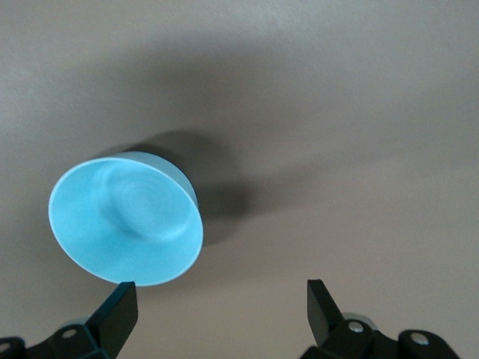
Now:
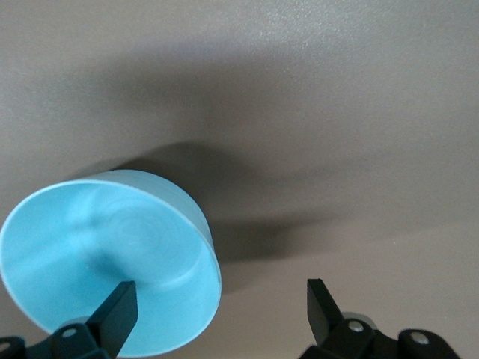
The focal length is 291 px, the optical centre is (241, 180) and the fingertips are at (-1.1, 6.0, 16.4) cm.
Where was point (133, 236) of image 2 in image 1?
[139, 201]
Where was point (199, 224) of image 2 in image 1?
[189, 192]
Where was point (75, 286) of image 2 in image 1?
[99, 239]
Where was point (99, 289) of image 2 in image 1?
[115, 241]
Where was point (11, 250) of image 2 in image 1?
[56, 212]
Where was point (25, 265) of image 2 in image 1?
[66, 225]
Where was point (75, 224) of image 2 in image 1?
[97, 192]
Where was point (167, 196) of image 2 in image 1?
[165, 169]
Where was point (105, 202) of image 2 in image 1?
[119, 174]
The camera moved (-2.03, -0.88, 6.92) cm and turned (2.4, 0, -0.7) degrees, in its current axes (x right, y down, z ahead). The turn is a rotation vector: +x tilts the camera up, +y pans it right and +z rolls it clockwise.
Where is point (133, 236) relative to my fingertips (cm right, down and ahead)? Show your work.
Same point in image 1: (139, 201)
Lens distortion: small
With the camera's turn undone = (139, 201) rotated by (-2.4, 0, 0.7) degrees = (138, 212)
Parallax in y = 212 - 236 = -24 px
Pixels from centre = 212 - 180 = 32 px
Depth = (focal length * move down - pixels from centre * move ahead) / parallax = (291 * (-0.88) - 32 * 6.92) / (-24) = (-256.08 - 221.44) / (-24) = -477.52 / (-24) = 19.9 cm
Right of the camera = (x - centre x) * depth / focal length = (133 - 241) * 19.9 / 291 = -7.4 cm
Down from the camera = (y - centre y) * depth / focal length = (236 - 180) * 19.9 / 291 = 3.8 cm
Offset = (right, down, depth) - fingertips = (-7.4, 3.8, 19.9) - (-1.1, 6.0, 16.4) = (-6.3, -2.2, 3.5) cm
Between the fingers? no
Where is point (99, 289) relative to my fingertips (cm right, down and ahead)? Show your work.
Same point in image 1: (115, 241)
Lens distortion: small
With the camera's turn undone = (115, 241) rotated by (-2.4, 0, 0.7) degrees = (113, 252)
Parallax in y = 252 - 289 = -37 px
Pixels from centre = 252 - 180 = 72 px
Depth = (focal length * move down - pixels from centre * move ahead) / parallax = (291 * (-0.88) - 72 * 6.92) / (-37) = (-256.08 - 498.24) / (-37) = -754.32 / (-37) = 20.4 cm
Right of the camera: about -10.1 cm
Down from the camera: about 7.7 cm
Offset = (right, down, depth) - fingertips = (-10.1, 7.7, 20.4) - (-1.1, 6.0, 16.4) = (-9.0, 1.7, 4.0) cm
Between the fingers? no
